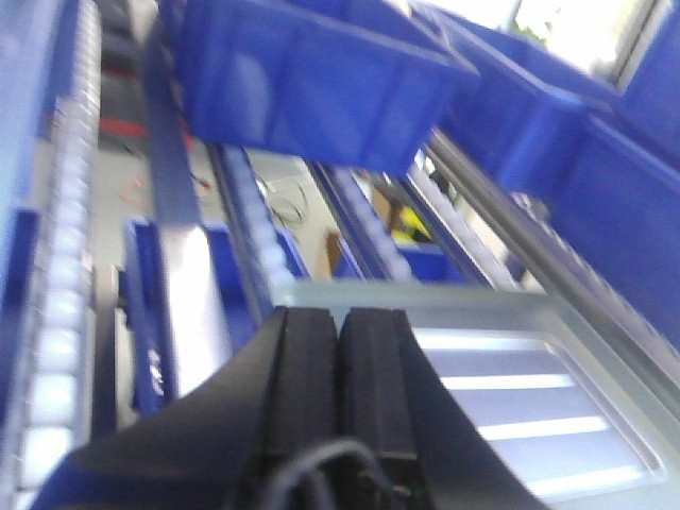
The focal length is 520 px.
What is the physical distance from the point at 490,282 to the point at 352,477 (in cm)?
54.8

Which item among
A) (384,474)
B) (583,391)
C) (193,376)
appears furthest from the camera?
(583,391)

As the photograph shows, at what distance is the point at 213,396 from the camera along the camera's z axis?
80 millimetres

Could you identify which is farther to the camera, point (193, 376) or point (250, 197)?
point (250, 197)

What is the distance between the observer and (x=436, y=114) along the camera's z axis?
0.677 meters

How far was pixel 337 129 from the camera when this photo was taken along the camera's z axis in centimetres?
63.9

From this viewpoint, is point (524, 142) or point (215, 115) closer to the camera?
point (215, 115)

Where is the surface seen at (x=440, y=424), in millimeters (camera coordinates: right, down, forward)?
(17, 29, 78)

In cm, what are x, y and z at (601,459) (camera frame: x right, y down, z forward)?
(20.9, 17.5, 40.0)

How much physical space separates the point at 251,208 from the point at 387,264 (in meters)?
0.150

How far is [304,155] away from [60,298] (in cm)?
35.9

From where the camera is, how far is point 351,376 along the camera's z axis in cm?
9.1

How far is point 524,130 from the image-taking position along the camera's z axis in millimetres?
741

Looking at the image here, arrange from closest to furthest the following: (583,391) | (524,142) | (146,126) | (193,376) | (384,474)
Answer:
(384,474), (193,376), (583,391), (146,126), (524,142)

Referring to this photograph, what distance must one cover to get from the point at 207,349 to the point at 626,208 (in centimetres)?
59.0

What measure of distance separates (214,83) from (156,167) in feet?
0.379

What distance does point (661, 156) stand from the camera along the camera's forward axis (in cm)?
71.1

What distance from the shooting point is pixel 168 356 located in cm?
36.1

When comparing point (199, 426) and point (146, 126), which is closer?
point (199, 426)

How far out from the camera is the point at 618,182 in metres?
0.697

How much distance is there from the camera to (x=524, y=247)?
707mm

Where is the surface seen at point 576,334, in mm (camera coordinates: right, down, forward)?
(250, 104, 528)

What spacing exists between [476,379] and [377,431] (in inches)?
15.23
